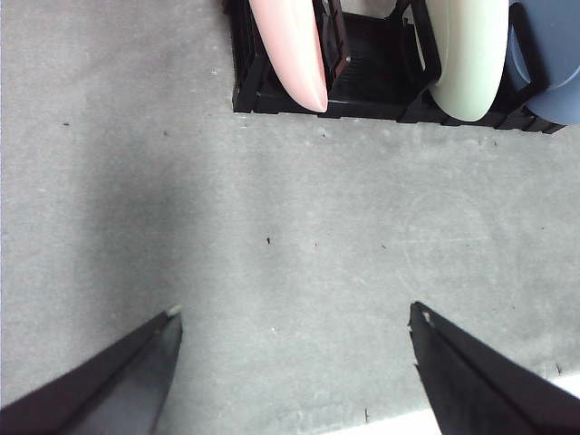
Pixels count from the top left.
The rack @ (372, 73) lies roughly 35 cm from the fingertips.
